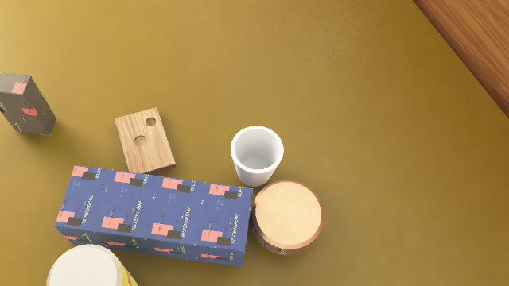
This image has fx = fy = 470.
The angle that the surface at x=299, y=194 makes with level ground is 0 deg.
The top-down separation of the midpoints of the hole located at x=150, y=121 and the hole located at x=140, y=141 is 3.1cm.
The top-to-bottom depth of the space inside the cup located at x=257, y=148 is 5.9cm.
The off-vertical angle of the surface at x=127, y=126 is 90 deg.
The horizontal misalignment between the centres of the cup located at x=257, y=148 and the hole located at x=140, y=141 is 15.0cm.
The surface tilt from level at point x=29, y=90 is 89 deg.
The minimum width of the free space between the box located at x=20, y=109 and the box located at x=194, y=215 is 9.3cm.
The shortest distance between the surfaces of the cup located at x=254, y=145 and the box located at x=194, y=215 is 2.1cm.
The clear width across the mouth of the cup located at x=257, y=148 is 5.4cm.
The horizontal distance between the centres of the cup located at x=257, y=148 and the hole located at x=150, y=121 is 15.0cm.
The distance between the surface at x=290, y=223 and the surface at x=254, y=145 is 11.2cm.
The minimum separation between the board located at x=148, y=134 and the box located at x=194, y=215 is 1.6cm.
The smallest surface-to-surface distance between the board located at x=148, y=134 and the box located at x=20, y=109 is 7.8cm.
